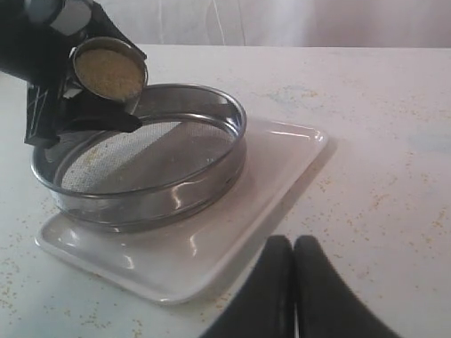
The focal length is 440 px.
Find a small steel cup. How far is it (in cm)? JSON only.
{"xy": [110, 70], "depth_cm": 36.2}
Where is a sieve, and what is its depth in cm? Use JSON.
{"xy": [179, 181], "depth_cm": 36.3}
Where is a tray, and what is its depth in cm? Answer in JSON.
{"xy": [239, 221], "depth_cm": 38.9}
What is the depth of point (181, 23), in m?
0.902
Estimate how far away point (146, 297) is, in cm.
32.6
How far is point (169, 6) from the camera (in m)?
0.892
